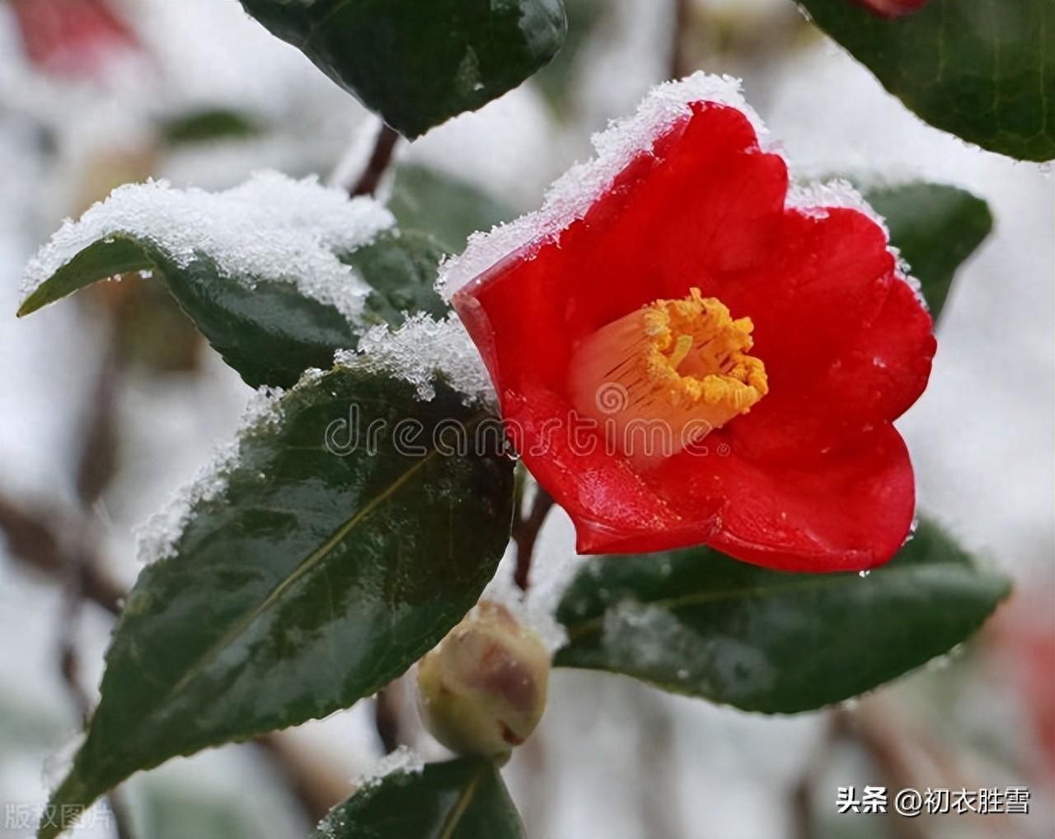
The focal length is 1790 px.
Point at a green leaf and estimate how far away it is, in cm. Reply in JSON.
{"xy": [773, 624], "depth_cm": 24.2}
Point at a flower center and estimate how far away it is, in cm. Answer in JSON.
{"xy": [667, 377], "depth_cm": 21.1}
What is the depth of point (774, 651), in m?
0.240
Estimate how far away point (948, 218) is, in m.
0.242
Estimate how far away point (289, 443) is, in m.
0.187
